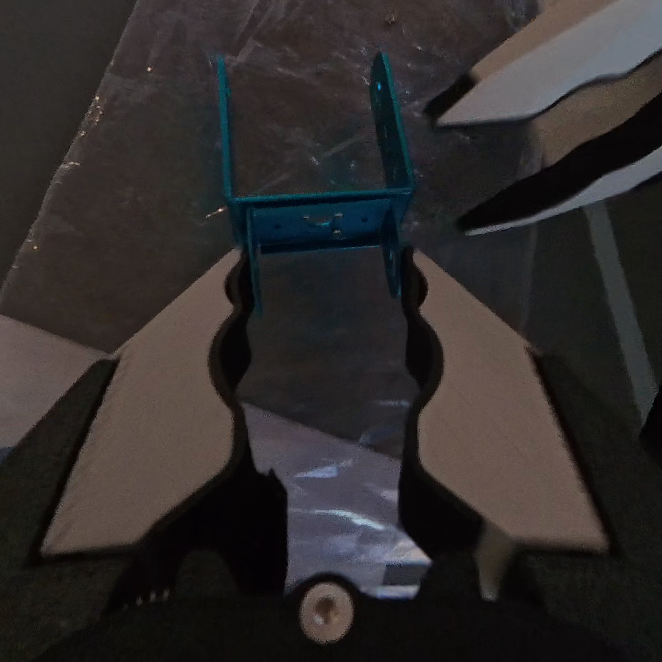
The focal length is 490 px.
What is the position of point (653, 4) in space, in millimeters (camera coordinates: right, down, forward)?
(75, -76, 106)

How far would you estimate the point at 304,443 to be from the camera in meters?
0.16

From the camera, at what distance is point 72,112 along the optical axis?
0.517ft

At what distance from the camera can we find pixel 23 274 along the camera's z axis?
14.4cm

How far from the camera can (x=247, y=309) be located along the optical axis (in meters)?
0.12

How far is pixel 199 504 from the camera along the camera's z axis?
2.69 inches

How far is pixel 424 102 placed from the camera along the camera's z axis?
0.20 m

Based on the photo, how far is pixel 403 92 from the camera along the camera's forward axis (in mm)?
198

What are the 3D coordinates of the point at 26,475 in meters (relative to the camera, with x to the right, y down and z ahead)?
(-0.044, 0.020, 0.072)

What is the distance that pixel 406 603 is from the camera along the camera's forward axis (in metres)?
0.06

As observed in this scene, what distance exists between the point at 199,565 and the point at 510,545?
3.9 centimetres

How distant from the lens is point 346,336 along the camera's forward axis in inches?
6.67

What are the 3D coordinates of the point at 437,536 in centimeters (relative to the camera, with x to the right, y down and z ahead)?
(1.6, 3.0, 7.5)
